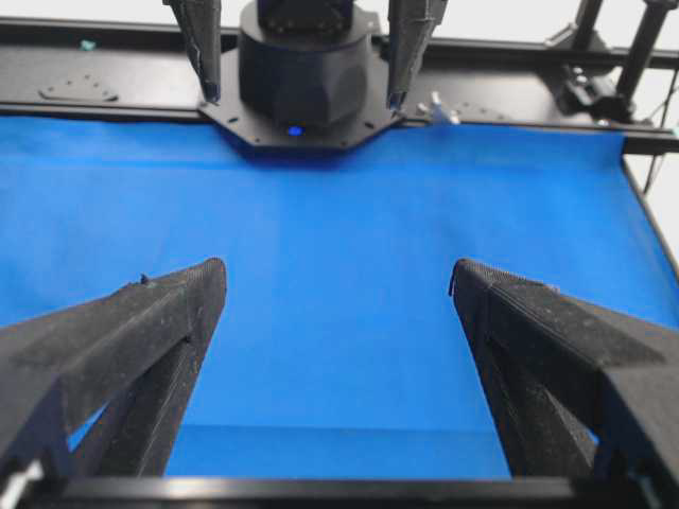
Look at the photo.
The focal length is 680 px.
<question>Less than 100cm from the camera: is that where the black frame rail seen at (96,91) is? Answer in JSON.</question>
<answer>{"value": true}</answer>
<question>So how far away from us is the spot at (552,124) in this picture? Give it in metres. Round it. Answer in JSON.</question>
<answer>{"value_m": 0.63}</answer>
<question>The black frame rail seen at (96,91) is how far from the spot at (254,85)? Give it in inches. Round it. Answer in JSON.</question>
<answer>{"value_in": 6}</answer>
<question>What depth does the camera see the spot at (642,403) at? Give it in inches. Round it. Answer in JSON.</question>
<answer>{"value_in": 3}</answer>
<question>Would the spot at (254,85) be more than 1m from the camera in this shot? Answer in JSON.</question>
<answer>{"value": false}</answer>
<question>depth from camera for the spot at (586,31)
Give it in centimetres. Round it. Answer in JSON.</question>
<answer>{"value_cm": 71}</answer>
